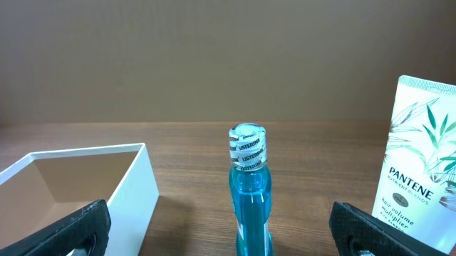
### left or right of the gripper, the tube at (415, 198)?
Looks like right.

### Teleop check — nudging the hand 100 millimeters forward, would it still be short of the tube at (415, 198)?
no

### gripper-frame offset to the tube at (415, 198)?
You'd move 136 millimeters to the right, 43 millimeters down and 57 millimeters forward.

